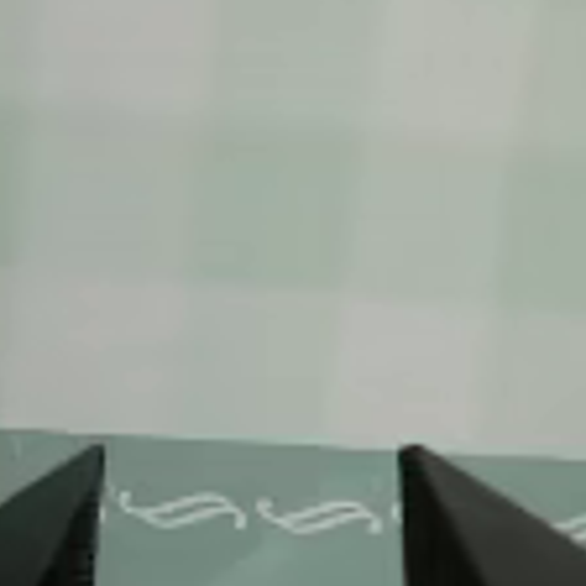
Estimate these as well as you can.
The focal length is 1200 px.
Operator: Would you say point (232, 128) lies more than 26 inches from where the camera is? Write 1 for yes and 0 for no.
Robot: 0
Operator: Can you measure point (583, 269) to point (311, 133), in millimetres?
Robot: Approximately 84 millimetres.
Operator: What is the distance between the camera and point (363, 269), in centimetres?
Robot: Estimated at 31.2 centimetres.
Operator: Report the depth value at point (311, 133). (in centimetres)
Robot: That's 30.1 centimetres.
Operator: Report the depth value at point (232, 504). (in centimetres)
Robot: 31.7 centimetres, roughly.
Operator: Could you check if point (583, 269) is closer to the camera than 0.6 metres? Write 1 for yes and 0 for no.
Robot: 1
